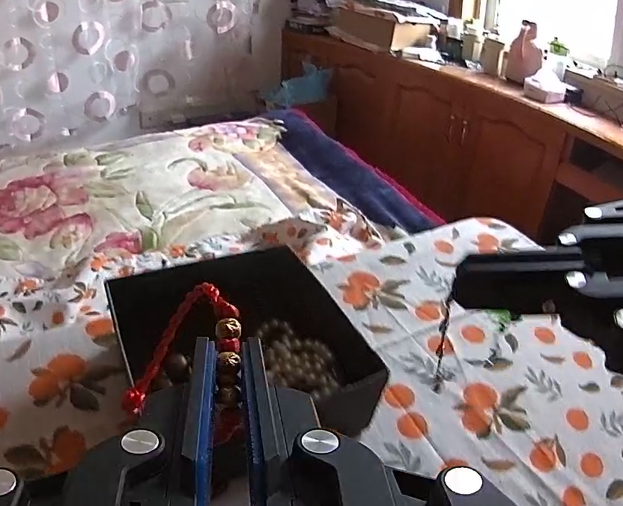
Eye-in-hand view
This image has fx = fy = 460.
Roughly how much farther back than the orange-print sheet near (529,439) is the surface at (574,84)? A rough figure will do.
115 cm

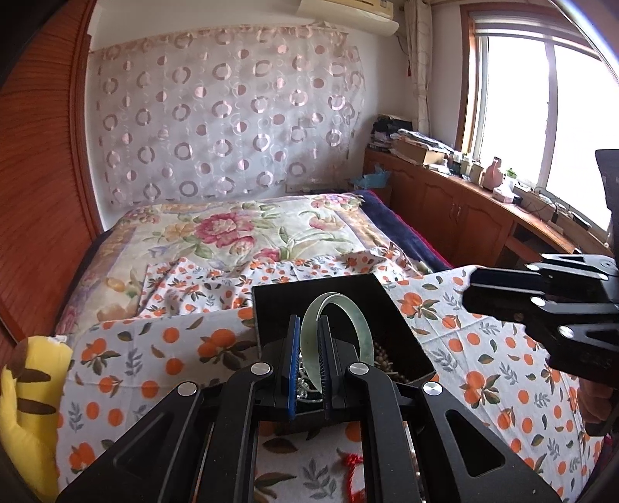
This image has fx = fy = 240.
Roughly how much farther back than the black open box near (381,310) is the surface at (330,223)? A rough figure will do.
86 cm

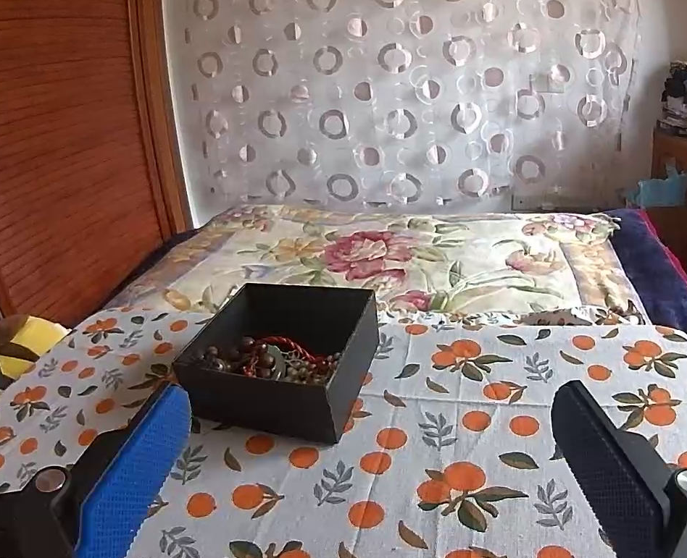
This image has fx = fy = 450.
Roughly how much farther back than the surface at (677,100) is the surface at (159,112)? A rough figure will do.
58 cm

